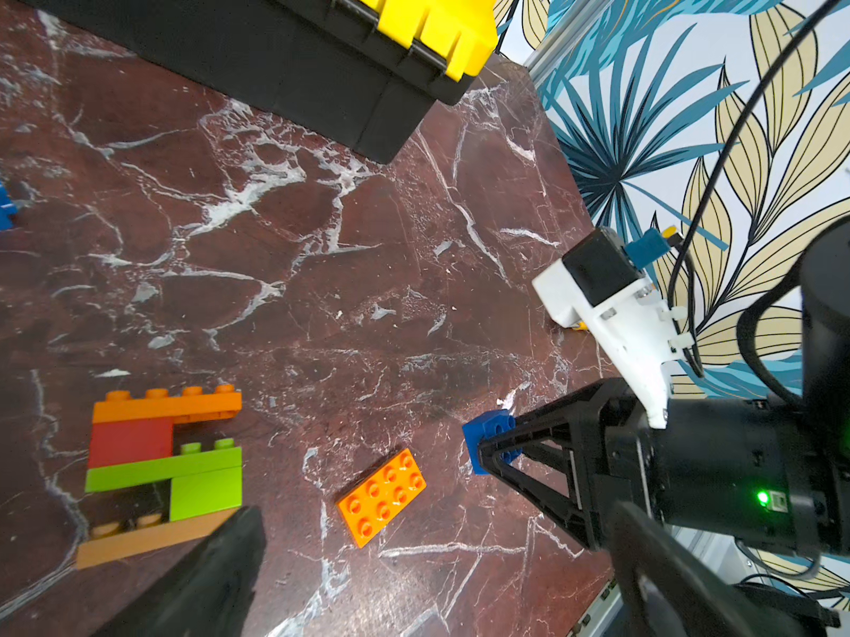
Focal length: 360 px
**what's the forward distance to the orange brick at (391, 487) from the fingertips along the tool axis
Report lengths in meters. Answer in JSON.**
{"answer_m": 0.120}

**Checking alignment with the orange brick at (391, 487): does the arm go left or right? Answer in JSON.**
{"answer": "left"}

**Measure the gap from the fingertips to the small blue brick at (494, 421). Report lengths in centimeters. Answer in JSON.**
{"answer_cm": 15.3}

